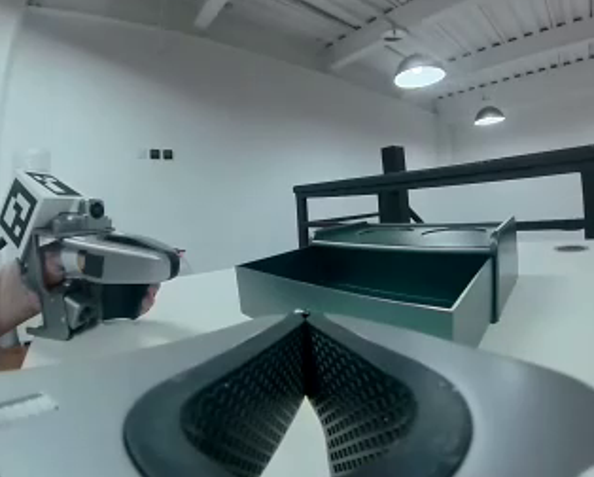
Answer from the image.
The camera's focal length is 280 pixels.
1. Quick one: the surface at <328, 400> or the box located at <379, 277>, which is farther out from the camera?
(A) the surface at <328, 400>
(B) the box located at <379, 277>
(B)
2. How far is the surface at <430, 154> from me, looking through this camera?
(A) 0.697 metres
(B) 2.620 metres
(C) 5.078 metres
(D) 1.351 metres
(C)
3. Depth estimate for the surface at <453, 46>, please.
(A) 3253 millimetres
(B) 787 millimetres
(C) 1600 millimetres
(A)
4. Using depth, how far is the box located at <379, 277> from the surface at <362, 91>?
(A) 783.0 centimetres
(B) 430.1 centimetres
(B)
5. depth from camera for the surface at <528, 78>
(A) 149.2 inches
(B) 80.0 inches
(A)
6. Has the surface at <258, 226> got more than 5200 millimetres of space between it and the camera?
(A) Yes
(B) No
(B)
